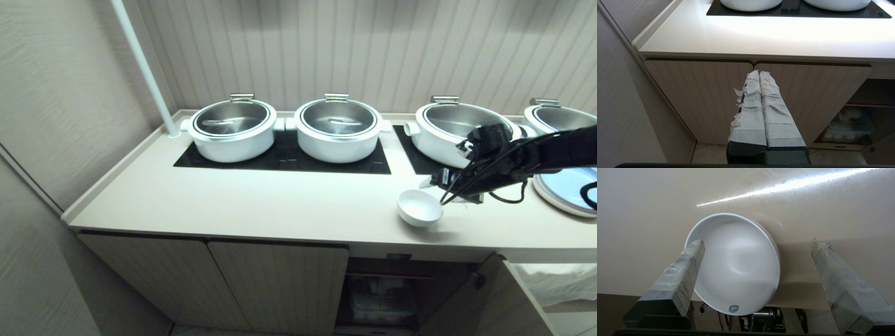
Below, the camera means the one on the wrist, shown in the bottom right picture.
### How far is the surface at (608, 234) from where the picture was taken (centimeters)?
30.7 cm

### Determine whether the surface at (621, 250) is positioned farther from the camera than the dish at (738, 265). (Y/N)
Y

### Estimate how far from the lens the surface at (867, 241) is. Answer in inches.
6.3 in

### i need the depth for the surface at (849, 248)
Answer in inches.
6.6 in

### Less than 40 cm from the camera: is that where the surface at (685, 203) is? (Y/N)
Y

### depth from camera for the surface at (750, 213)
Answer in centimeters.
19.9 cm

